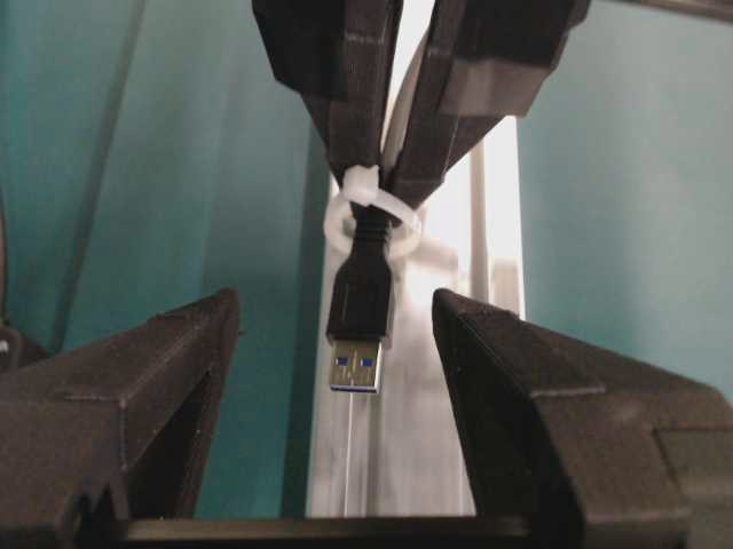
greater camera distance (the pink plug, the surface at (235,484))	not visible
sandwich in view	false
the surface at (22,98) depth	0.28 metres
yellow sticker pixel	yellow sticker not visible
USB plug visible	true
